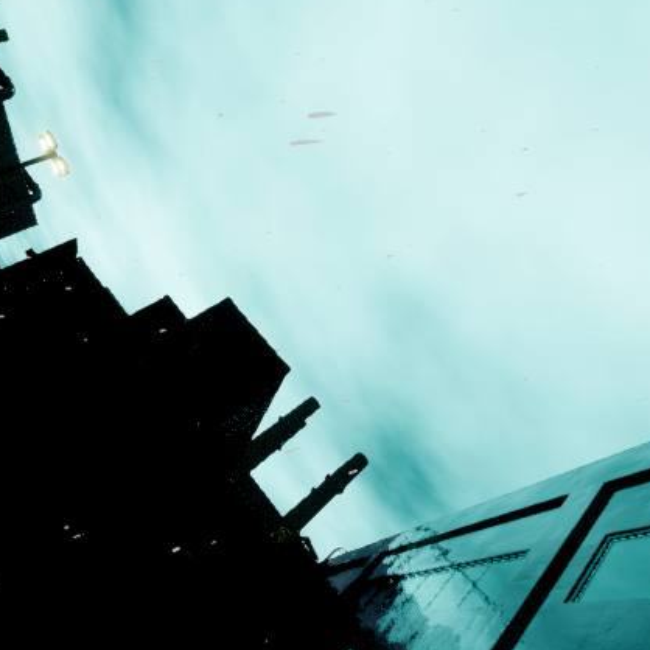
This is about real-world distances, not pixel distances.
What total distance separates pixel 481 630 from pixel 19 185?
60951 millimetres

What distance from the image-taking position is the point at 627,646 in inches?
248

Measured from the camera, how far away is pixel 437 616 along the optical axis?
10.9 meters

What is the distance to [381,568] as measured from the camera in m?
17.9

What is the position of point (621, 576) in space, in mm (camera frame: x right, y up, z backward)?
(4173, -3584, -7801)

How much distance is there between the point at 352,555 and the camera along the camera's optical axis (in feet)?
74.1

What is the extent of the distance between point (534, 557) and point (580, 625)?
86.7 inches

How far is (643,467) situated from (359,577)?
38.9ft

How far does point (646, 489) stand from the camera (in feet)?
29.9

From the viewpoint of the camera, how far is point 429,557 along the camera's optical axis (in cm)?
1482

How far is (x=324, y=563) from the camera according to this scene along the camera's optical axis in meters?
26.7

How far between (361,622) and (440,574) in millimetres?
2869

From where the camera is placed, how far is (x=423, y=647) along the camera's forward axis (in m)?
10.1

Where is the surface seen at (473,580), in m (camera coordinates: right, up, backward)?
(3.14, -5.56, -11.53)

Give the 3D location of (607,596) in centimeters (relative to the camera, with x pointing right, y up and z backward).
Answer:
(389, -380, -763)

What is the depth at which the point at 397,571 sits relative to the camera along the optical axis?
1609 cm

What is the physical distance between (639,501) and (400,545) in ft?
33.5
